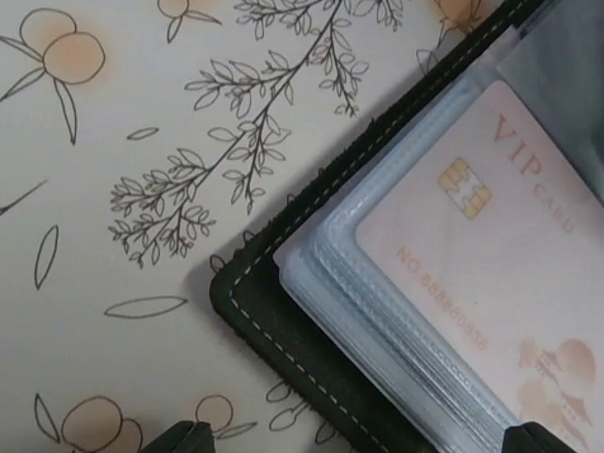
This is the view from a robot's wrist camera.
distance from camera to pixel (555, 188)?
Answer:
Seen from the camera, pixel (555, 188) lies at a depth of 4.8 inches.
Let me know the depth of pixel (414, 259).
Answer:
Pixel (414, 259) appears at a camera distance of 4.2 inches.
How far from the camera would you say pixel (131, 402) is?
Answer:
Pixel (131, 402) sits 3.8 inches from the camera.
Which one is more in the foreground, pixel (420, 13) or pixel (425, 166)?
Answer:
Between pixel (425, 166) and pixel (420, 13), the nearer to the camera turns out to be pixel (425, 166).
